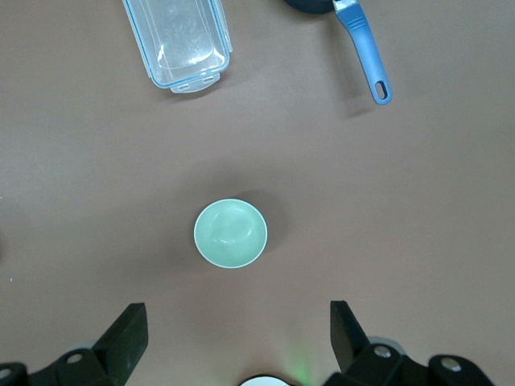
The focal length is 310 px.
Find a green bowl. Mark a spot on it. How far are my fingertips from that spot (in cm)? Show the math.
Where the fingertips would meet: pixel (239, 307), depth ~ 16.4 cm
Green bowl: pixel (229, 233), depth ~ 61.6 cm
Forward = object depth - fingertip depth = 61.6 - 16.4 = 45.2 cm
Right of the fingertips ~ -4.8 cm
Down from the fingertips ~ 1.8 cm
Total distance = sqrt(forward**2 + right**2 + down**2) = sqrt(45.2**2 + (-4.8)**2 + 1.8**2) = 45.5 cm
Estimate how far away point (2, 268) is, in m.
0.618
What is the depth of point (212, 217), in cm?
60.1
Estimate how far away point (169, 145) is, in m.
0.581
